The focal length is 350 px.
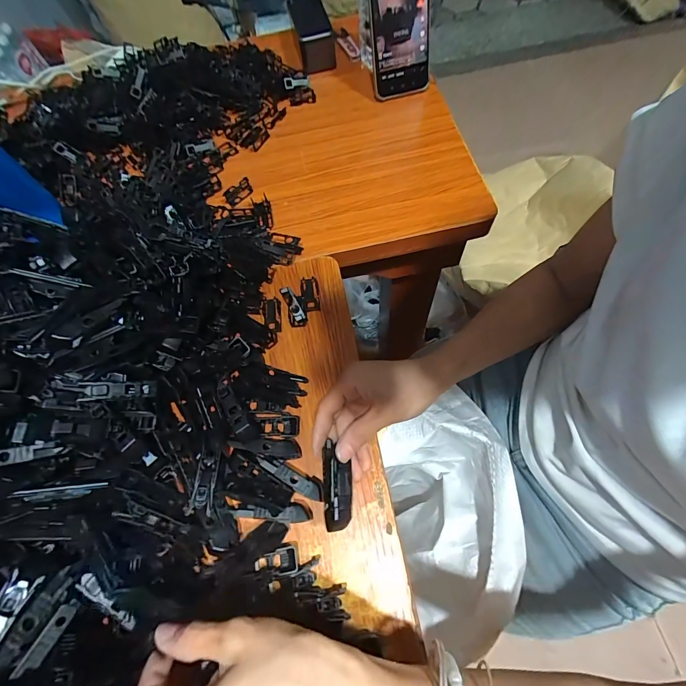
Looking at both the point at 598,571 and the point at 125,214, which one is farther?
the point at 125,214

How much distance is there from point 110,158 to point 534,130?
166.1cm

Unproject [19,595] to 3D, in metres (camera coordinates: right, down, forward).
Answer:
(-0.214, 0.167, 0.234)

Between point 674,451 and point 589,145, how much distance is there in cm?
183.4

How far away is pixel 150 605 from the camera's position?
0.239m

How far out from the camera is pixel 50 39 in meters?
1.206

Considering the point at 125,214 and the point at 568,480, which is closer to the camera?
the point at 568,480

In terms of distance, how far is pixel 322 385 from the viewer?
1.143ft

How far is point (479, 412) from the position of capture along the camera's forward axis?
40.5 cm

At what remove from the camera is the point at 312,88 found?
0.518 m

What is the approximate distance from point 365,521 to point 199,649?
0.143m

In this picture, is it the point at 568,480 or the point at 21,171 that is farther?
the point at 21,171

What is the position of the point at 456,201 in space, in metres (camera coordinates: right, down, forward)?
(0.138, -0.172, 0.429)

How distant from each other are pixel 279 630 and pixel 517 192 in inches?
40.42

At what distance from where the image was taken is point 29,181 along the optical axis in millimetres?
385

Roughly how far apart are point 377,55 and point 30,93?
526 mm

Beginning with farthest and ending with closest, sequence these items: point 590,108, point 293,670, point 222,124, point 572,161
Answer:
point 590,108, point 572,161, point 222,124, point 293,670

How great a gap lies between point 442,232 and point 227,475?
349 mm

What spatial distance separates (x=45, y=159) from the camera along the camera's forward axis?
0.484m

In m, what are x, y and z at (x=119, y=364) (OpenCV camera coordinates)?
(-0.200, 0.019, 0.317)

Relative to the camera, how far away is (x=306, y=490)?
300 millimetres

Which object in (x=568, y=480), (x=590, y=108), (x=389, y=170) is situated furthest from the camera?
(x=590, y=108)

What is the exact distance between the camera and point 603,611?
1.137ft
